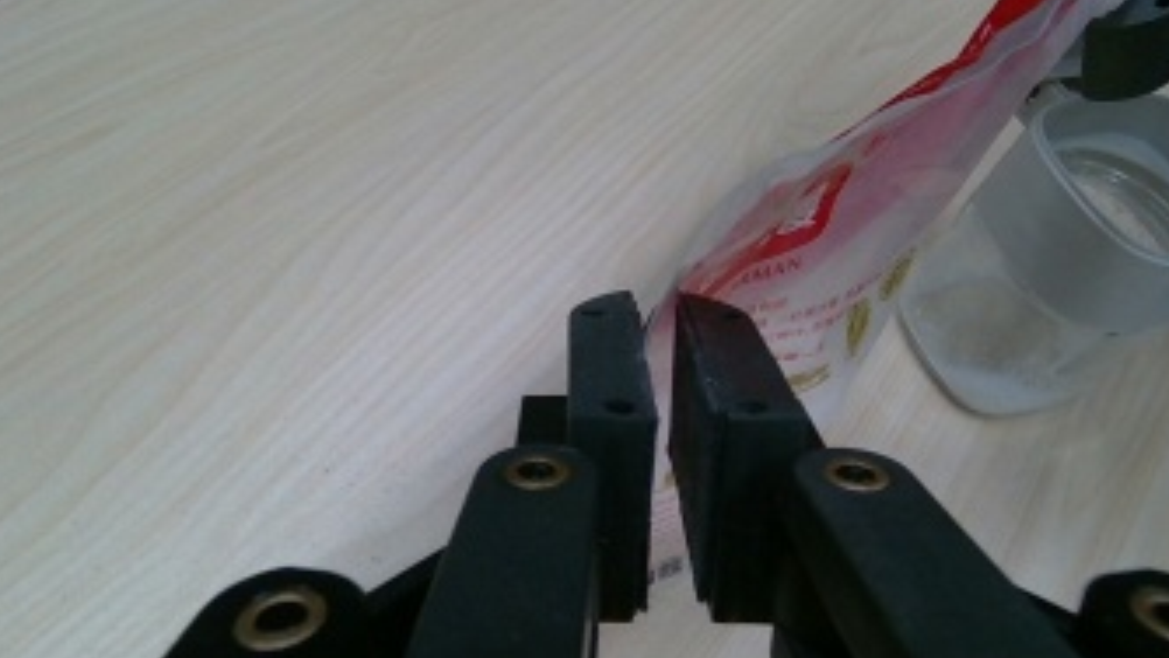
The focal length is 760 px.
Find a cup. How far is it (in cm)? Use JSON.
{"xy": [1034, 316], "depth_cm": 27.0}
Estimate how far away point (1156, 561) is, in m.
0.285
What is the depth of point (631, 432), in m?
0.083
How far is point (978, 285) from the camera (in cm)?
28.5
